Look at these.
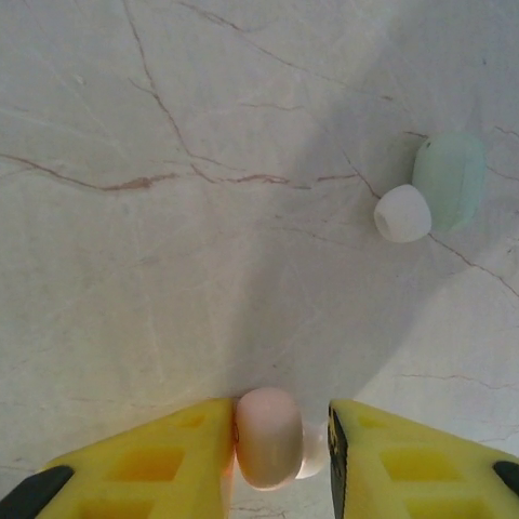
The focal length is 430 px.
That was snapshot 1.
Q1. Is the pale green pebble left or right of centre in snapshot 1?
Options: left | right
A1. right

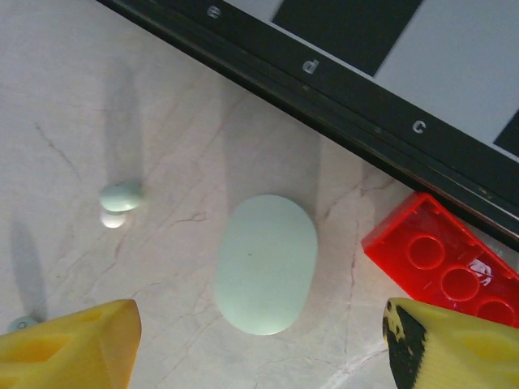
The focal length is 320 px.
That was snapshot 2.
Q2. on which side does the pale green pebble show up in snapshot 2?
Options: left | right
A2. left

